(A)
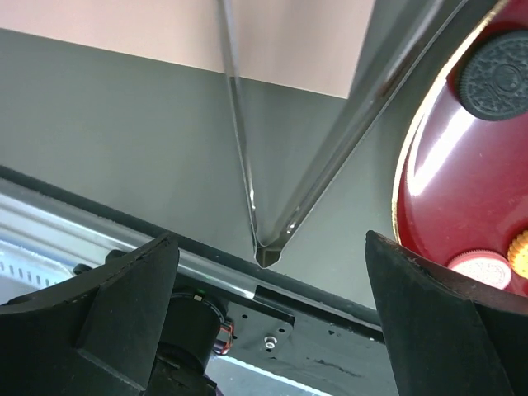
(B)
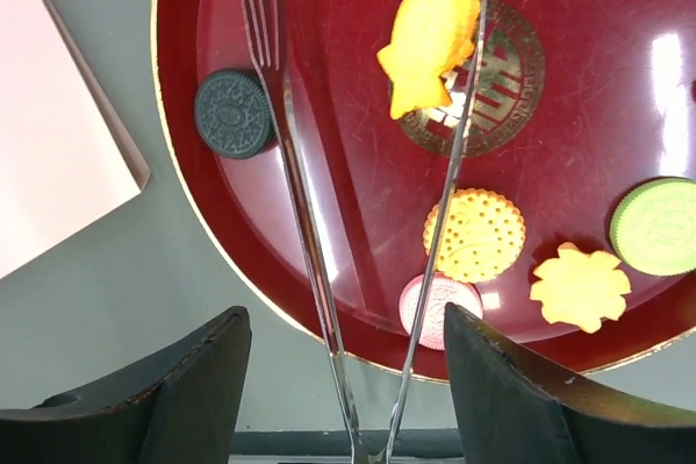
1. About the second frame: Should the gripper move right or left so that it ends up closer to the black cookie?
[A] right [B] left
[B]
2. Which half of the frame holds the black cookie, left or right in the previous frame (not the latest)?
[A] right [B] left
[A]
